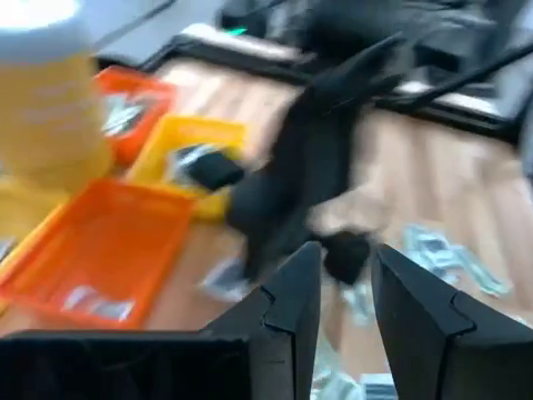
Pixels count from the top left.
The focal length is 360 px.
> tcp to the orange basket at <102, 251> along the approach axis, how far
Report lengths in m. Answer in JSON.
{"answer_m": 0.243}
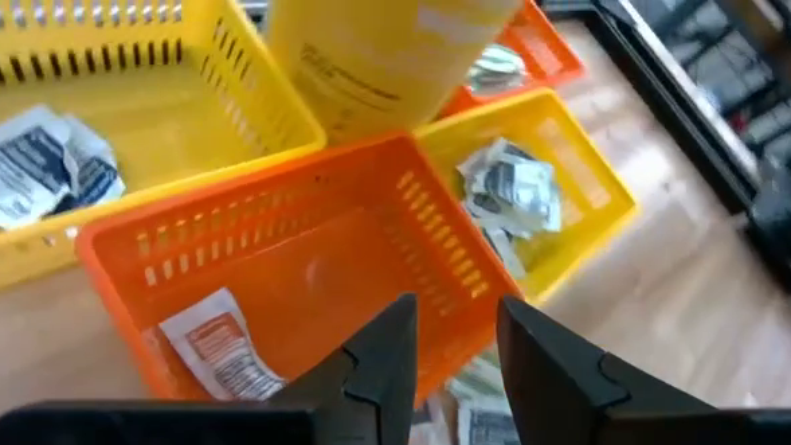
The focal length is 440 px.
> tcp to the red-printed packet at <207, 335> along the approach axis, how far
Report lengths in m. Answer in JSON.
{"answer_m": 0.070}
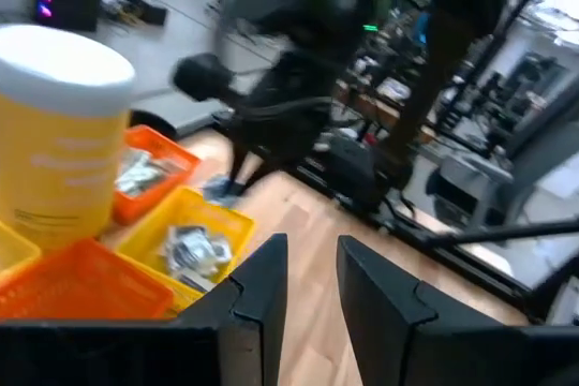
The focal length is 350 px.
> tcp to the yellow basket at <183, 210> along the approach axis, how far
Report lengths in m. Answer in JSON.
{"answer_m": 0.339}
